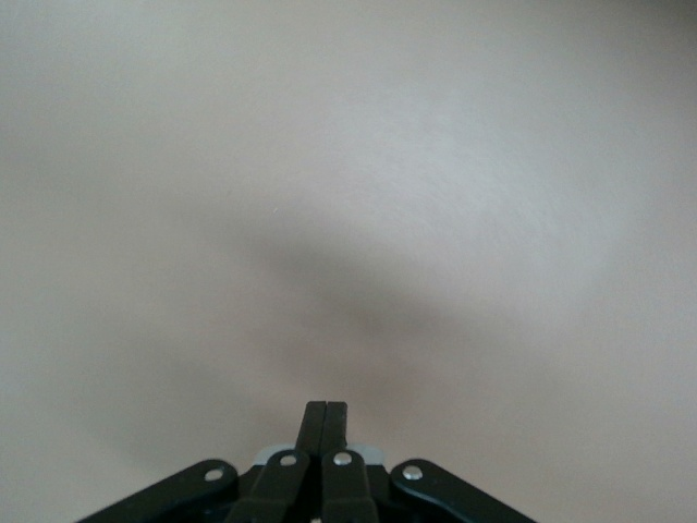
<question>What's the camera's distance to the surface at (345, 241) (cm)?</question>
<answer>37.8 cm</answer>
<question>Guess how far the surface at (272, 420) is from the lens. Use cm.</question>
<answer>40.9 cm</answer>
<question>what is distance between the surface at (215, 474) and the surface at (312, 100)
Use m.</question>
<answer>0.324 m</answer>
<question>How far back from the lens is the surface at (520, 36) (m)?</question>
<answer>0.337 m</answer>
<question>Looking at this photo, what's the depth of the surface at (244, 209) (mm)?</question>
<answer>387 mm</answer>
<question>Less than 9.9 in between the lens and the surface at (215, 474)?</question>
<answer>yes</answer>
